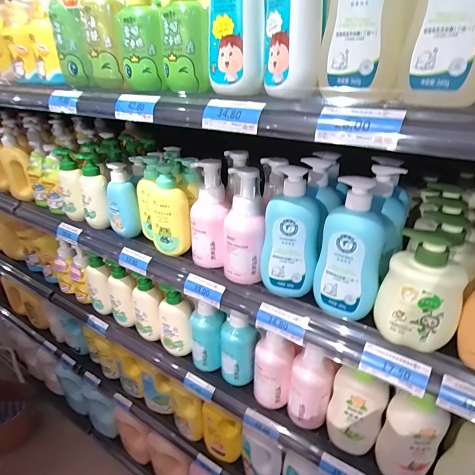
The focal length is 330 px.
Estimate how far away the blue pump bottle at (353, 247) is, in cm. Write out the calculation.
Endpoints: (363, 176), (339, 318)
True span ≈ 19.6 cm
Span in the image = √((363 - 339)² + (318 - 176)²) = 144 px
Depth = focal length × true span / span in the image = 330 × 19.6 / 144 = 44.9 cm
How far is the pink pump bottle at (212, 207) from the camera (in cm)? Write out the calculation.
Endpoints: (212, 158), (207, 268)
True span ≈ 19.4 cm
Span in the image = √((212 - 207)² + (268 - 158)²) = 110 px
Depth = focal length × true span / span in the image = 330 × 19.4 / 110 = 58.2 cm
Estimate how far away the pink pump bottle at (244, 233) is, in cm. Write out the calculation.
Endpoints: (244, 167), (244, 284)
True span ≈ 19.2 cm
Span in the image = 284 - 167 = 117 px
Depth = focal length × true span / span in the image = 330 × 19.2 / 117 = 54.2 cm
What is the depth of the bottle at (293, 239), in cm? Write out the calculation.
Endpoints: (298, 166), (285, 297)
True span ≈ 20.0 cm
Span in the image = √((298 - 285)² + (297 - 166)²) = 132 px
Depth = focal length × true span / span in the image = 330 × 20.0 / 132 = 50.0 cm
